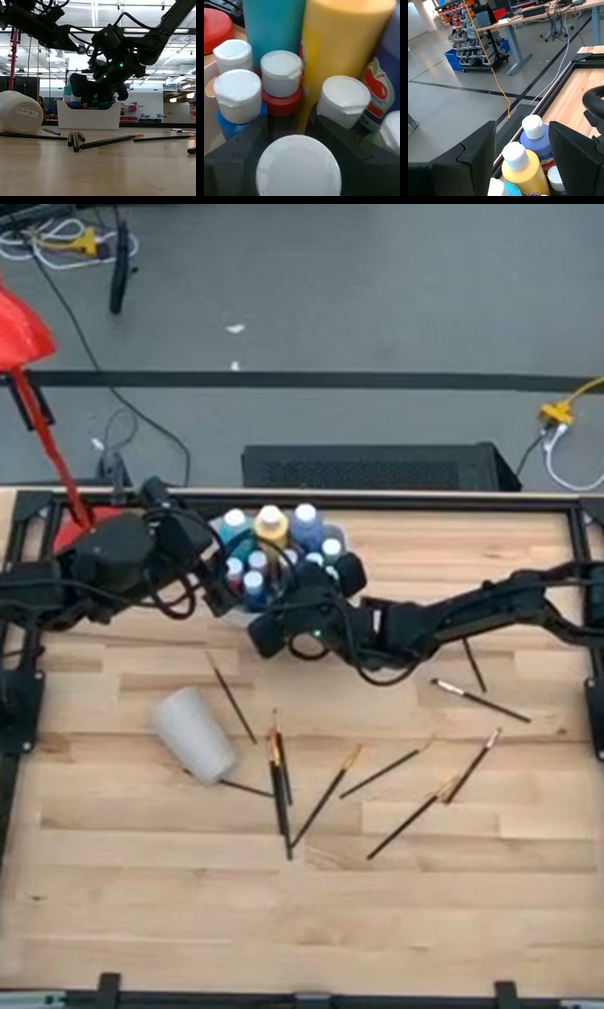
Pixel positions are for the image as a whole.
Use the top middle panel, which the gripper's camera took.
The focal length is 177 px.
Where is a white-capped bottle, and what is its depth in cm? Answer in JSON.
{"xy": [297, 166], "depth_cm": 6.5}
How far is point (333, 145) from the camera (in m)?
0.08
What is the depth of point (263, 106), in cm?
11.5
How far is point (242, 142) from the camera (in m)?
0.07
